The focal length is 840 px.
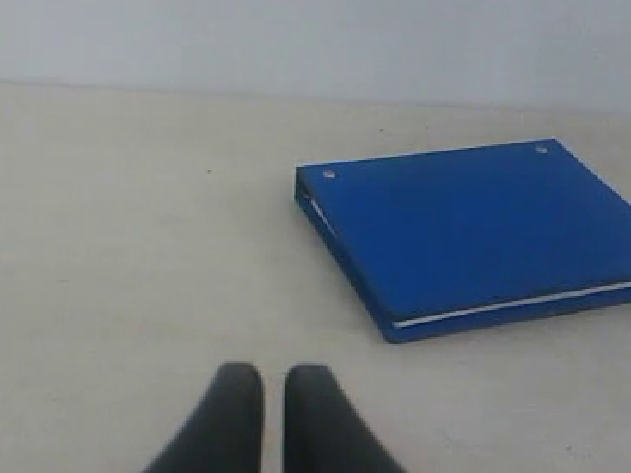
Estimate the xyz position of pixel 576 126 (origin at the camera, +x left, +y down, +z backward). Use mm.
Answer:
(-204, -86, -671)

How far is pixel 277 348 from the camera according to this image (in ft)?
1.39

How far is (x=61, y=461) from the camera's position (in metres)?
0.35

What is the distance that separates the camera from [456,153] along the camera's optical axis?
0.57 metres

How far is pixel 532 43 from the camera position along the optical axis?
0.66 metres

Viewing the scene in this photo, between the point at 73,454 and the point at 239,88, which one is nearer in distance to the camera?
the point at 73,454

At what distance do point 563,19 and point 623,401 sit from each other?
0.35 m

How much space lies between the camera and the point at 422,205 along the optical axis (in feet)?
1.68

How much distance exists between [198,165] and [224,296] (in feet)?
0.51

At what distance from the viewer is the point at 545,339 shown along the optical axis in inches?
17.33

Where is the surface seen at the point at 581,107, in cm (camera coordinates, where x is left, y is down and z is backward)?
(-21.5, -10.4, -69.3)

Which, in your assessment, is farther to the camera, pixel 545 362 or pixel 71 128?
pixel 71 128

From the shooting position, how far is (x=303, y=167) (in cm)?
54.8

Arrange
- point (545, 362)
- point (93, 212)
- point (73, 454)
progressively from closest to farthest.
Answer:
1. point (73, 454)
2. point (545, 362)
3. point (93, 212)

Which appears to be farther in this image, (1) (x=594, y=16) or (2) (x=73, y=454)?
(1) (x=594, y=16)

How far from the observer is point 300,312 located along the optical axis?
44.9 cm

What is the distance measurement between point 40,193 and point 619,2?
0.44 m

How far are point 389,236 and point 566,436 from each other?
0.494 ft

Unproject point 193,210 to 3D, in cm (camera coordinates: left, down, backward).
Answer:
(7.7, -1.6, -53.2)

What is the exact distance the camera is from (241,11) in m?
0.64

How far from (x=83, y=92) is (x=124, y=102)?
0.130 feet

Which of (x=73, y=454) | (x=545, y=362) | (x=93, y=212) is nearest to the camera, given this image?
(x=73, y=454)

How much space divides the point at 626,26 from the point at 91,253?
438 mm
